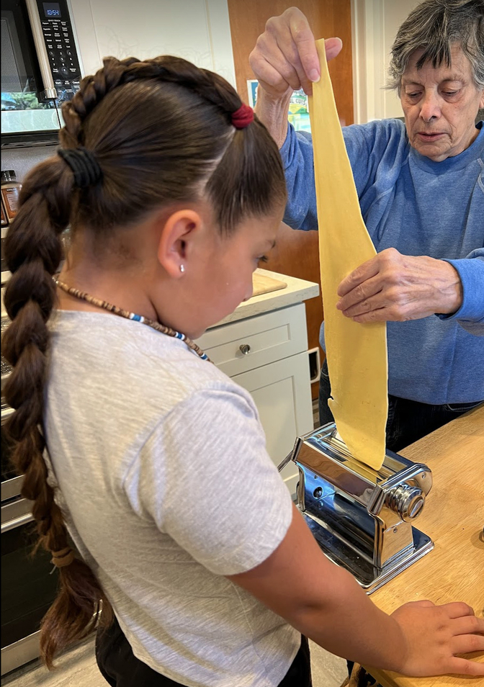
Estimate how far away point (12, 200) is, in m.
1.41
